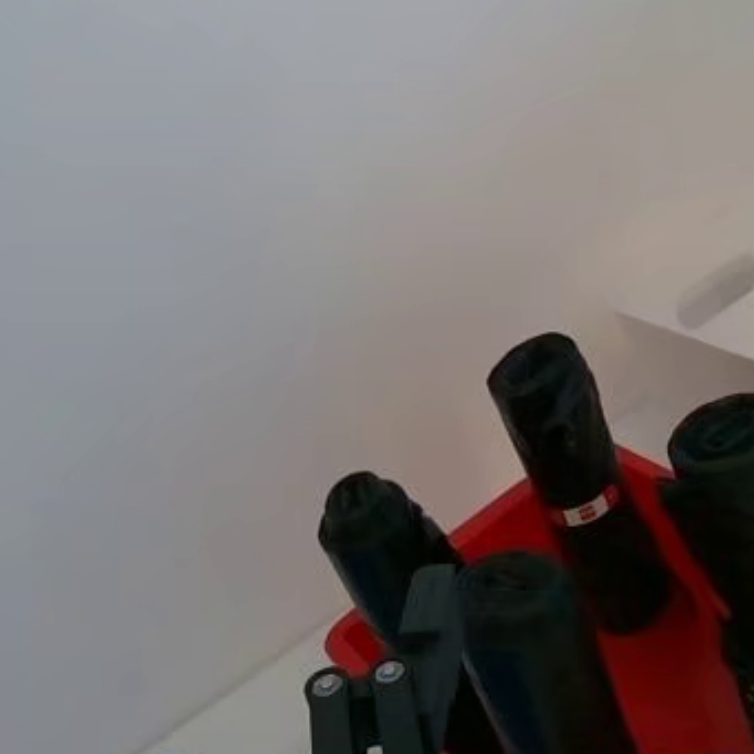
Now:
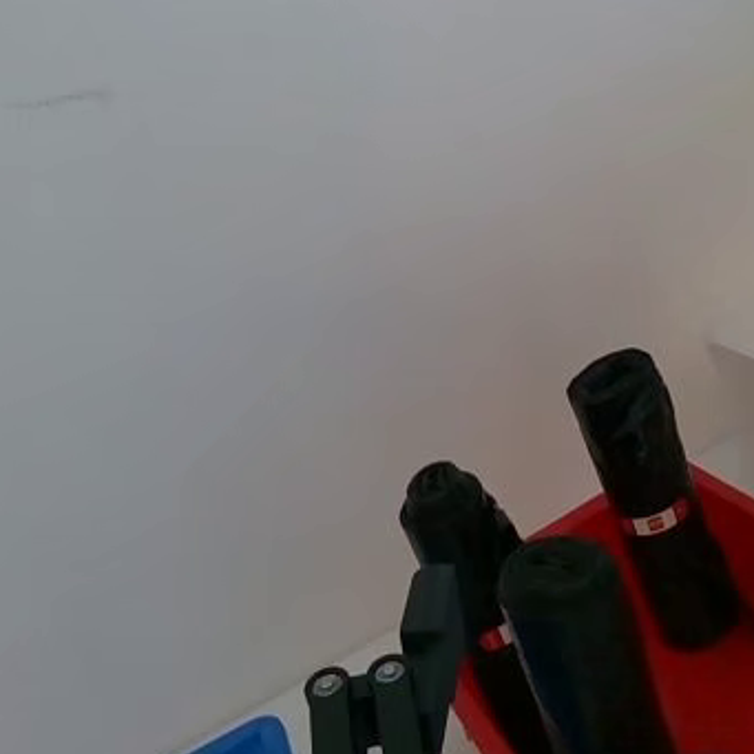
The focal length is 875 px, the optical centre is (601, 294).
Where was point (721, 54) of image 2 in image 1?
[616, 12]
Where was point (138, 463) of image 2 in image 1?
out of view
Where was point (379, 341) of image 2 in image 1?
[269, 336]
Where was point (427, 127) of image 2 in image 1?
[309, 100]
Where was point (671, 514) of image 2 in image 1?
[602, 501]
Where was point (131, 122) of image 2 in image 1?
out of view
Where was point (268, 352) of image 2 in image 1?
[145, 358]
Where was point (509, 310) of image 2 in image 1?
[409, 293]
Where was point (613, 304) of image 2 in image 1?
[517, 278]
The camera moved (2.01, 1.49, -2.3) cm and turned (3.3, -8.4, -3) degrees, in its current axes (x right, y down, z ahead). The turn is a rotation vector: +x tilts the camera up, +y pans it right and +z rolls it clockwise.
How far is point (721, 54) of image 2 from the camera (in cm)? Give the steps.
Match in image 1: (616, 12)
Lens distortion: small
With the camera's turn undone = (616, 12) rotated by (-3.3, 8.4, 3) degrees = (758, 68)
Disparity in x = 758 - 721 = 37 px
Pixels from centre = 758 - 601 = 157 px
Depth = (focal length · move right - pixels from centre · move ahead) / disparity = (875 · 2.01 - 157 · (-2.3)) / 37 = (1758.75 - (-361.1)) / 37 = 2119.85 / 37 = 57.3 cm
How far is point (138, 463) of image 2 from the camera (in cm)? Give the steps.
Match in image 1: out of view, so can't triangulate
Estimated depth ≈ 45.4 cm
